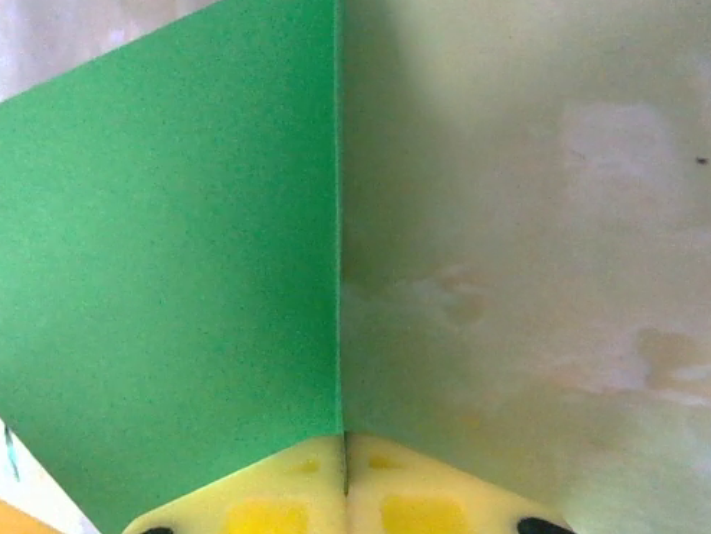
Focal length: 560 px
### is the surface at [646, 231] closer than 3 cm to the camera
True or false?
false

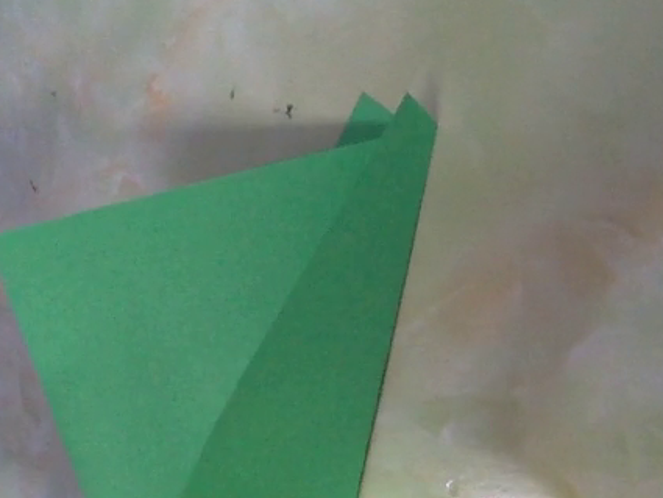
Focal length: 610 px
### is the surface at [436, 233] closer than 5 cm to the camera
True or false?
false

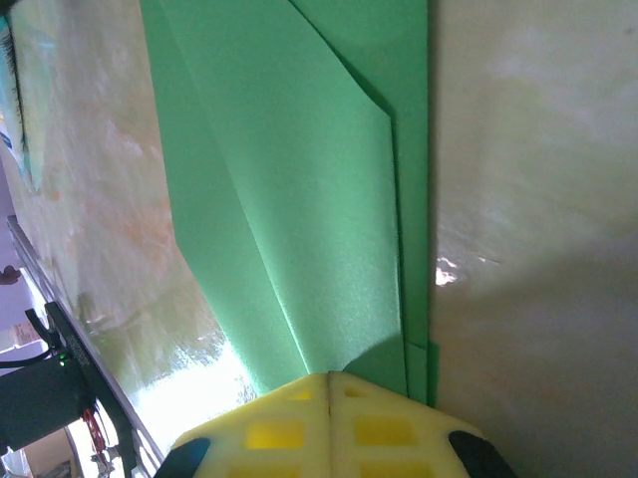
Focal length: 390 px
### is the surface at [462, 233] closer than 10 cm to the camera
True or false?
true

